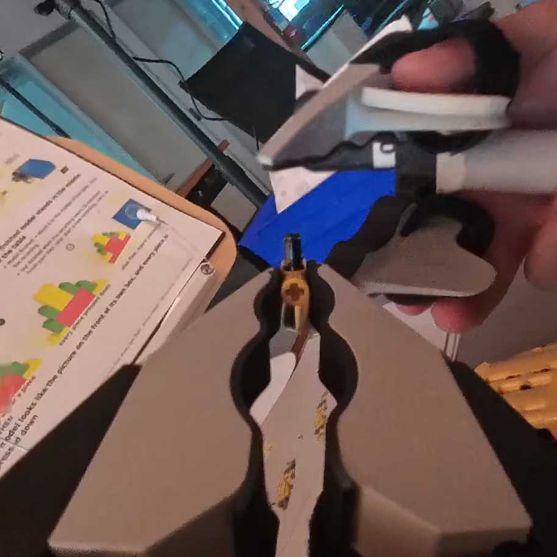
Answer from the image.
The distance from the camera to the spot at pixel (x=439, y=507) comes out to 0.065 m.
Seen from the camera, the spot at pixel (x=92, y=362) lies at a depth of 0.382 m.
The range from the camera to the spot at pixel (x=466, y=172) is 0.201 m.
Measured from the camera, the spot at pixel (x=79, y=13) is 0.701 m away.
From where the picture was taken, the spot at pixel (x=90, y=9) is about 4.911 m away.
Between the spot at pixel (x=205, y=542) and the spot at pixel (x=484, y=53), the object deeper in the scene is the spot at pixel (x=484, y=53).
